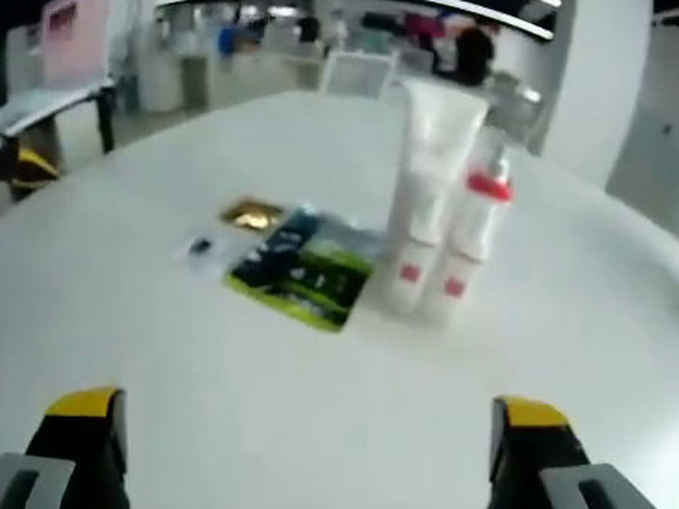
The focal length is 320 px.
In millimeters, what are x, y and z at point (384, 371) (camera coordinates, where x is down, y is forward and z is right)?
(89, 233, 35)

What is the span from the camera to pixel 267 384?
8.30 inches

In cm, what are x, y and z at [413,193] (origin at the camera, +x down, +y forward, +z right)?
(-4.7, 24.1, 5.7)

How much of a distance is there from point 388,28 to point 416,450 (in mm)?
5334

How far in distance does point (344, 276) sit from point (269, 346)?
0.103 metres

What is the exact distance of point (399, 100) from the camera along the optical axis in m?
2.113

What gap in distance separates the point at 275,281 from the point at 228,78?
2760mm

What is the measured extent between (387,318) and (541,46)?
244.93 inches

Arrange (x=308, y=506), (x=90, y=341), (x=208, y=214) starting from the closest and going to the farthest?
(x=308, y=506), (x=90, y=341), (x=208, y=214)

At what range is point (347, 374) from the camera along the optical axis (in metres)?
0.227

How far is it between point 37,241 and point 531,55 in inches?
249.38

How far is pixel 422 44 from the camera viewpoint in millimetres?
4027

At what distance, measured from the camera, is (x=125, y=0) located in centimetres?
231.3

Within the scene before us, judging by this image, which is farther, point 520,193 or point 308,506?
point 520,193

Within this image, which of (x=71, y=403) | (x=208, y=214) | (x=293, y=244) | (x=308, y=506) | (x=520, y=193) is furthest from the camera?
(x=520, y=193)

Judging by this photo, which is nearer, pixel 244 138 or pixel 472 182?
pixel 472 182

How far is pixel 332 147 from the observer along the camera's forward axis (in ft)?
1.938

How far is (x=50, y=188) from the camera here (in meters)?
0.369

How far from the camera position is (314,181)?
1.531 ft

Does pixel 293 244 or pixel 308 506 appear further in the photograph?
pixel 293 244

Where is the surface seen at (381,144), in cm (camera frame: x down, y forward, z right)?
(-23.0, 64.7, 9.1)

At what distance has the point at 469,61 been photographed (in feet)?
10.254

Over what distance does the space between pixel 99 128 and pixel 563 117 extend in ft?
9.643
